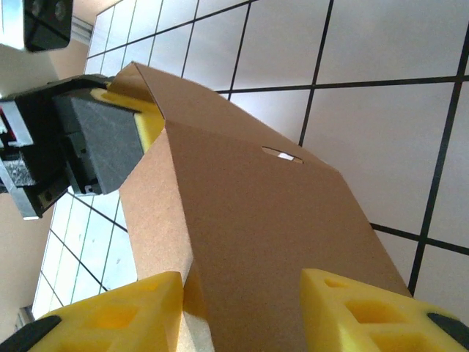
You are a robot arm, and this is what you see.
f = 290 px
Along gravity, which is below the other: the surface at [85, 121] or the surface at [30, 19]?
the surface at [85, 121]

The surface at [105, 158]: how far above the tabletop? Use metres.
about 0.143 metres

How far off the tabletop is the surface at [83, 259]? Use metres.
about 0.000 metres

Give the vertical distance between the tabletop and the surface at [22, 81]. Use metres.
about 0.181 metres

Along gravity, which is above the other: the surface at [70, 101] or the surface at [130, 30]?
the surface at [70, 101]

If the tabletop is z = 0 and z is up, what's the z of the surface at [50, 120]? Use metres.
about 0.168 metres

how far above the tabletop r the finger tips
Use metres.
about 0.136 metres

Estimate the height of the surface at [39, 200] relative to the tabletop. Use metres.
about 0.165 metres

